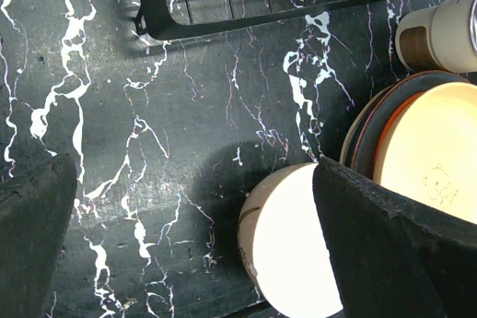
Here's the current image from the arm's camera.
In a horizontally flipped, selfie-style version of this photo, is the cup on the right or left?
left
Which border of the image, left or right, is nearer to the cup?
right
